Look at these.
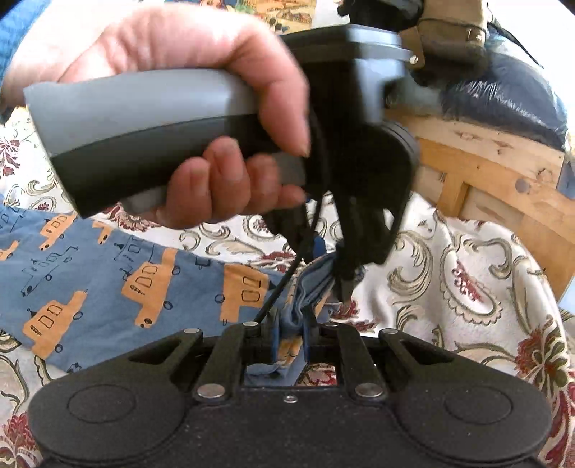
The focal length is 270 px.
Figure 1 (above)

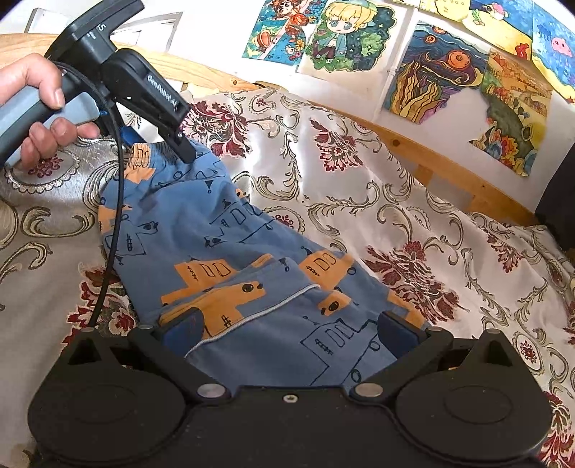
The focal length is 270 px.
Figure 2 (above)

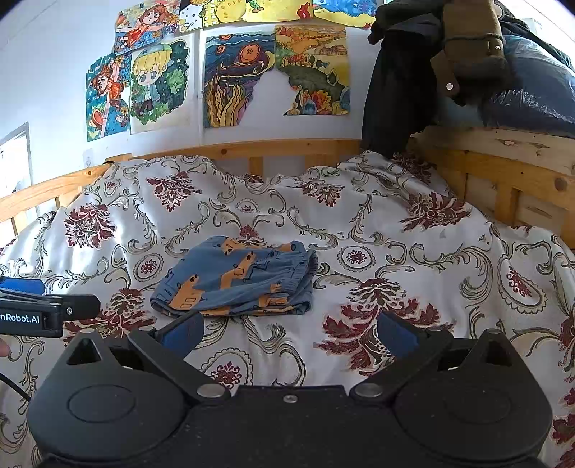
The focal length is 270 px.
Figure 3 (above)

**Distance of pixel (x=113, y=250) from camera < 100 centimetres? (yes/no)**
yes

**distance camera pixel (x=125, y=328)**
30.0 centimetres

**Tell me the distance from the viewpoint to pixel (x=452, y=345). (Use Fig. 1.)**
17.6 centimetres

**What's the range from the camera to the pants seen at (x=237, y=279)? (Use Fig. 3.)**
37.8 centimetres

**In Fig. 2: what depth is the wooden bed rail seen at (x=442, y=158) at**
63.6 centimetres

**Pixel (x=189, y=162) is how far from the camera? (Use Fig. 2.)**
24.0 centimetres

